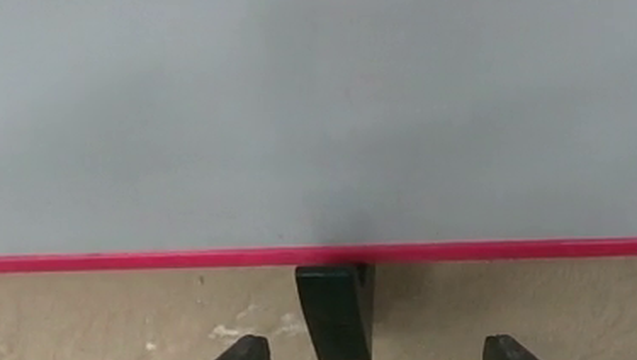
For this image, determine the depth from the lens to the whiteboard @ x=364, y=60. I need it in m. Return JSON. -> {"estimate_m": 0.129}
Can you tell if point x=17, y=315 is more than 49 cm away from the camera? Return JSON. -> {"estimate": false}
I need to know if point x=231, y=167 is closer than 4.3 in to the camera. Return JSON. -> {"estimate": false}
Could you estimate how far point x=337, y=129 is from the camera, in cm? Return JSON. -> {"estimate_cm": 14.1}
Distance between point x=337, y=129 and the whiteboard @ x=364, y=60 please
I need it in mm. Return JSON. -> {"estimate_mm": 17}
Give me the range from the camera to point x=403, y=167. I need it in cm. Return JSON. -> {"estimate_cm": 14.6}
